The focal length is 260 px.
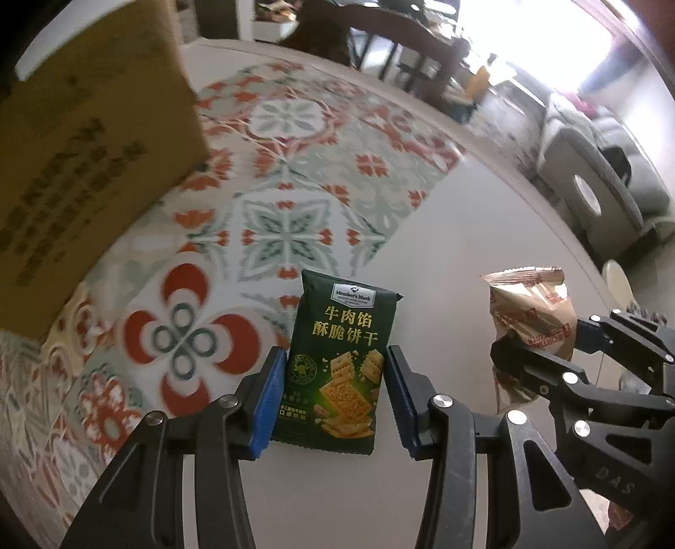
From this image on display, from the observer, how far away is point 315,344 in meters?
0.117

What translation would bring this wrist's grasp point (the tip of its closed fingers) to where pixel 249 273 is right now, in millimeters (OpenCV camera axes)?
(-50, -43, 19)

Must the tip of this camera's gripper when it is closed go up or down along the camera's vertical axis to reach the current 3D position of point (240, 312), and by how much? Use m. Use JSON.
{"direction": "up", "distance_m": 0.020}

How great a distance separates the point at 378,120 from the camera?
0.208 meters

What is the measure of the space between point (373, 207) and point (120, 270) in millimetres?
190

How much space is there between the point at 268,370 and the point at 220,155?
0.574 feet

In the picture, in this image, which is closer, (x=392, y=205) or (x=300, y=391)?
(x=300, y=391)

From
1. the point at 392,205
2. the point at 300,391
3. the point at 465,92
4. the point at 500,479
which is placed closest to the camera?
the point at 500,479

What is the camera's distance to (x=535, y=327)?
0.322 ft

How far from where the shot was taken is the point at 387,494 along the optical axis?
114 mm

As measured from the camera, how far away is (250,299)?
144mm

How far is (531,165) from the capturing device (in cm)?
134.5

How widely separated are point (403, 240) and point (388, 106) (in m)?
0.168

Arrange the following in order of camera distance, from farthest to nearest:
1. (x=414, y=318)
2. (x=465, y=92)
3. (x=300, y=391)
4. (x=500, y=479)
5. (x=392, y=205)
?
(x=465, y=92) → (x=392, y=205) → (x=414, y=318) → (x=300, y=391) → (x=500, y=479)

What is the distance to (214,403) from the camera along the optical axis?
2.90 inches

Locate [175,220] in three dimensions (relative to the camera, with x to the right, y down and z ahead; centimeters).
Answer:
(-11.3, -4.7, 15.6)

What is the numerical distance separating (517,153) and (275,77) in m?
1.955

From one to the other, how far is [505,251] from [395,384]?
6.09 inches

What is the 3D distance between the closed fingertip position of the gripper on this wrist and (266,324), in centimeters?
4.1

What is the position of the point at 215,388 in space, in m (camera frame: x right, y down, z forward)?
(-0.066, 0.056, 0.126)

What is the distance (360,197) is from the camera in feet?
0.573

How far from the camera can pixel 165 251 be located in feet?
0.486

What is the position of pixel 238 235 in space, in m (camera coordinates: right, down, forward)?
(-0.061, -0.033, 0.156)

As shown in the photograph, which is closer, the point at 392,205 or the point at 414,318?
the point at 414,318

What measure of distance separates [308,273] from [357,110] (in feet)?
0.612

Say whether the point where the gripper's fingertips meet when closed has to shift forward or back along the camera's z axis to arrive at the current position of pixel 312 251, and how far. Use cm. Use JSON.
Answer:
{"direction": "forward", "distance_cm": 2.7}

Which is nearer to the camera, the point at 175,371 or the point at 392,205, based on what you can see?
the point at 175,371
